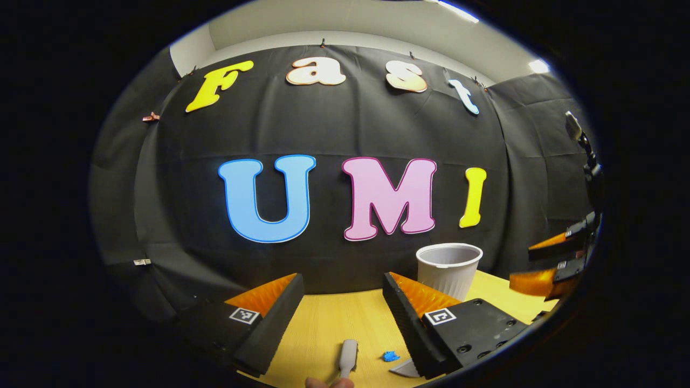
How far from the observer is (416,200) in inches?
21.81

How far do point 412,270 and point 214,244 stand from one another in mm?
734

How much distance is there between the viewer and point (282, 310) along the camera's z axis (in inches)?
3.08

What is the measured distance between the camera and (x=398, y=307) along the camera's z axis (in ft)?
0.278

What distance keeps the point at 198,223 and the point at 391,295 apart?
2.094 feet

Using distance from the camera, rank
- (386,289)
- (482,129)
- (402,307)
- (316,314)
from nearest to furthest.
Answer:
(402,307) < (386,289) < (316,314) < (482,129)

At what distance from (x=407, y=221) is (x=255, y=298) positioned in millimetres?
550

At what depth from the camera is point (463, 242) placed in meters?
0.607

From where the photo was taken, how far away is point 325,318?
40.8 centimetres

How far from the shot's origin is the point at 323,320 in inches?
15.56

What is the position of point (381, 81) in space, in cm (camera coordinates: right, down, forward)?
(14.8, -51.5, 51.8)

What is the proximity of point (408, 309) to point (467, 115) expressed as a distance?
0.910 metres

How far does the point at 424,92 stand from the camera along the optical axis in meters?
0.553

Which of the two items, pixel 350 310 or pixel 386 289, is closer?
pixel 386 289

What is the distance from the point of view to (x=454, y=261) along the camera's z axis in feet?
1.627

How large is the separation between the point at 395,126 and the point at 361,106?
0.455 ft

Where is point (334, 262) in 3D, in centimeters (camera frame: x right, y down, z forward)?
(-3.2, 24.7, 53.5)

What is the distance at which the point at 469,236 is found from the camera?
0.610 meters

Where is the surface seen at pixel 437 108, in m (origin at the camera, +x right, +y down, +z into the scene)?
(0.393, -0.427, 0.558)

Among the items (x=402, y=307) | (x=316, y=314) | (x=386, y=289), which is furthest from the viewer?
(x=316, y=314)

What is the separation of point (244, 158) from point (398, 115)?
0.537m

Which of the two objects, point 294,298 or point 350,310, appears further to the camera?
point 350,310

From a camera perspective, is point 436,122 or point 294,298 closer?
point 294,298
